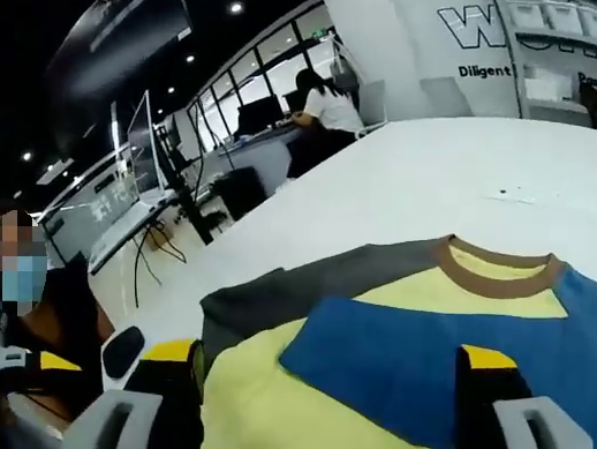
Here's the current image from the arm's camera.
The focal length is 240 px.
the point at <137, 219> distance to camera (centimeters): 45
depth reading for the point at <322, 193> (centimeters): 49
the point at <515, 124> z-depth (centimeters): 48
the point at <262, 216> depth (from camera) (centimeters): 50
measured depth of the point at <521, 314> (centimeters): 12
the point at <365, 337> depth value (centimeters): 18
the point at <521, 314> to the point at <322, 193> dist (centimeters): 41
